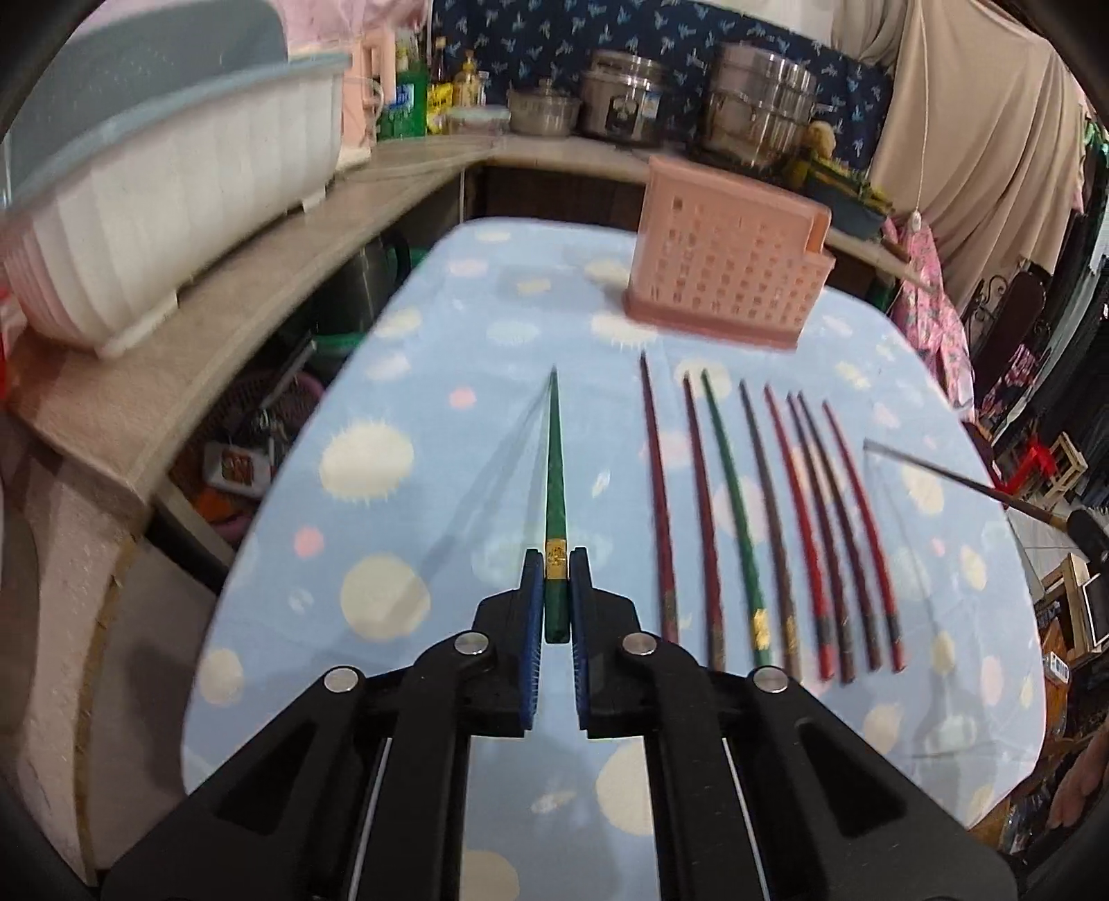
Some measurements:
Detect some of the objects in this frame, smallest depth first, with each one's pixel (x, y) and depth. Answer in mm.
- red chopstick: [873, 655], 185 mm
- red chopstick: [844, 639], 191 mm
- red chopstick: [716, 641], 193 mm
- red chopstick: [669, 626], 197 mm
- red chopstick: [821, 610], 202 mm
- brown chopstick: [787, 610], 204 mm
- red chopstick: [888, 599], 209 mm
- pink plastic basket: [719, 254], 311 mm
- metal cooking pot: [350, 301], 579 mm
- metal cooking pot: [755, 138], 712 mm
- metal cooking pot: [624, 97], 753 mm
- metal cooking pot: [543, 111], 772 mm

